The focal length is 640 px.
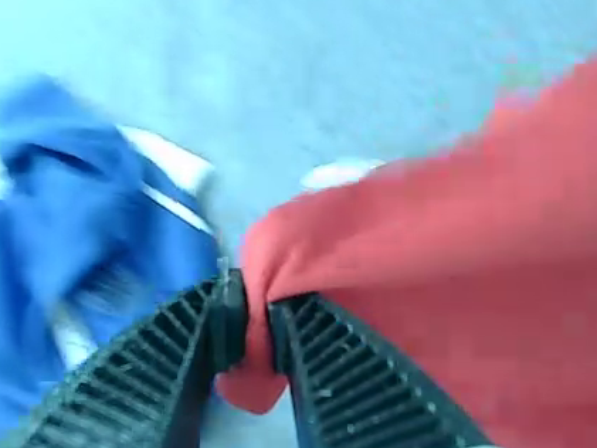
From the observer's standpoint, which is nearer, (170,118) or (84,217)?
(84,217)

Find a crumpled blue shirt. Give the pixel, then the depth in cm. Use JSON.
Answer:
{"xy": [9, 261], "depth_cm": 32.9}

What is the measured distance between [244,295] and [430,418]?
5.1cm

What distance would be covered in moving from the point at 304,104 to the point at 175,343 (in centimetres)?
29.2

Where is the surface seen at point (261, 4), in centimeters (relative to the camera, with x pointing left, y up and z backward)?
(2.4, 14.4, -41.4)

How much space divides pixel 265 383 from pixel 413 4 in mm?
319

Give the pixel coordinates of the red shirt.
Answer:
(548, 248)

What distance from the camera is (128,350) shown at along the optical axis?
0.106m

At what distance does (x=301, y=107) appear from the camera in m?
0.383

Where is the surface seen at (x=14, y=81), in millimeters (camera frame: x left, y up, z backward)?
(193, 97, -428)

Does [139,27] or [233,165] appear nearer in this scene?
[233,165]

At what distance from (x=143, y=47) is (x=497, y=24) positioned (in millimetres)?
224

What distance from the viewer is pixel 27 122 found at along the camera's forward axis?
377 mm

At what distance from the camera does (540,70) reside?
1.199ft

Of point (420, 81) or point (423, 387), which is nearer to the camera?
point (423, 387)

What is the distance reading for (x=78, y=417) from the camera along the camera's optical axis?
9.0 centimetres

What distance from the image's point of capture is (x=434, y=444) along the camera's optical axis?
0.086 m

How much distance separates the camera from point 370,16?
1.302 ft

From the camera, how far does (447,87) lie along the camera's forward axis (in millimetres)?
372
